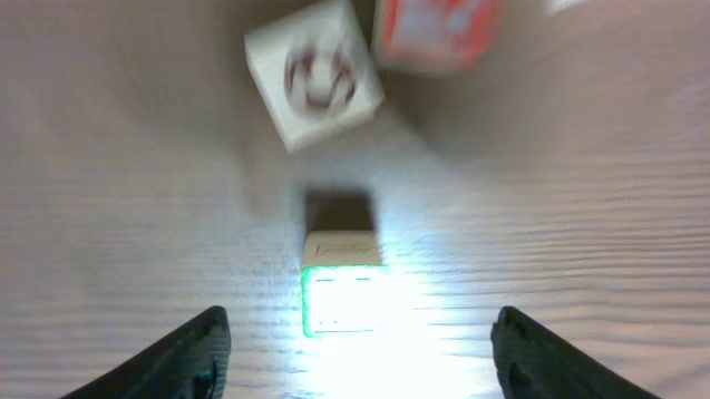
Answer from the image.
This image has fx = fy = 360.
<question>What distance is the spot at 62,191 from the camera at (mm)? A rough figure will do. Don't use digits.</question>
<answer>One hundred forty millimetres</answer>
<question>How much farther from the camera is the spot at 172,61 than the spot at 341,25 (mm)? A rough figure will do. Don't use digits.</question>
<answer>Twenty-nine millimetres</answer>
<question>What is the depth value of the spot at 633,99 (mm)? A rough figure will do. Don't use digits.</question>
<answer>One hundred thirty-nine millimetres</answer>
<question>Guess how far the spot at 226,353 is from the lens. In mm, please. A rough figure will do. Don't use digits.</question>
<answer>Ninety-eight millimetres</answer>
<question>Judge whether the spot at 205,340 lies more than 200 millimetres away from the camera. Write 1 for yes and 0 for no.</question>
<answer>0</answer>
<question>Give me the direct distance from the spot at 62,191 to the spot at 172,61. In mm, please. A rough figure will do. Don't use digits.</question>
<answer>Sixty-seven millimetres</answer>
